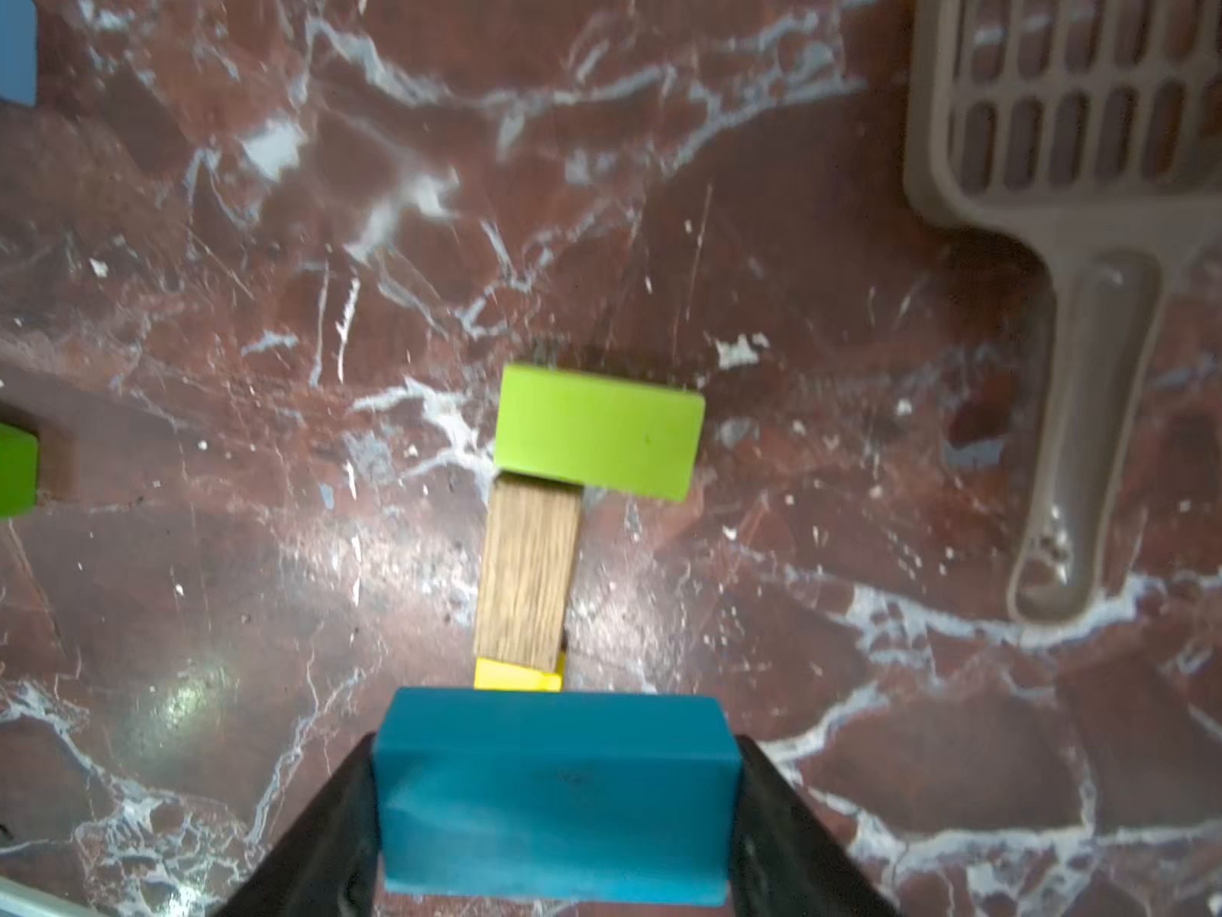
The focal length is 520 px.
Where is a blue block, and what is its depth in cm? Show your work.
Position in the image: (571, 797)
Edges: (378, 788), (735, 802)
Size in the image = √((735 − 378)² + (802 − 788)²) = 357 px
Actual size ≈ 5.9 cm
Depth = focal length × actual size / size in the image = 520 × 5.9 / 357 = 8.6 cm
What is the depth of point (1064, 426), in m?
0.134
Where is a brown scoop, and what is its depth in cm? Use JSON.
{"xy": [1106, 122], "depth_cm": 13.4}
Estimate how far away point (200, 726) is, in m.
0.220
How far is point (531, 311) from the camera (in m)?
0.164
